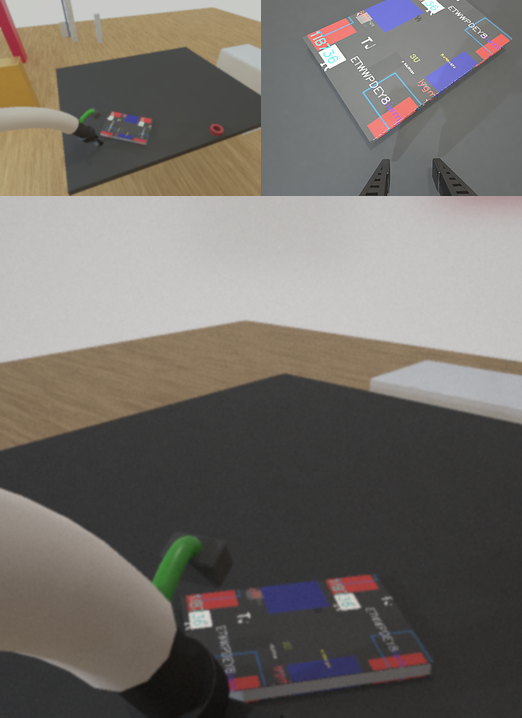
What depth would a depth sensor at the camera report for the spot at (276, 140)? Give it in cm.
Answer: 12.8 centimeters
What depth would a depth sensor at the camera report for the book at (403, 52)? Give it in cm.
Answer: 14.7 centimeters
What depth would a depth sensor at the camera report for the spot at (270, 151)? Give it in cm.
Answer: 12.5 centimeters
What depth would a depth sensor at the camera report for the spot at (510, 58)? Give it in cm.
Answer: 16.2 centimeters
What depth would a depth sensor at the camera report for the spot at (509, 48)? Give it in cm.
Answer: 16.8 centimeters
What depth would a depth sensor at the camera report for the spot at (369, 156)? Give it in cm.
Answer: 12.2 centimeters
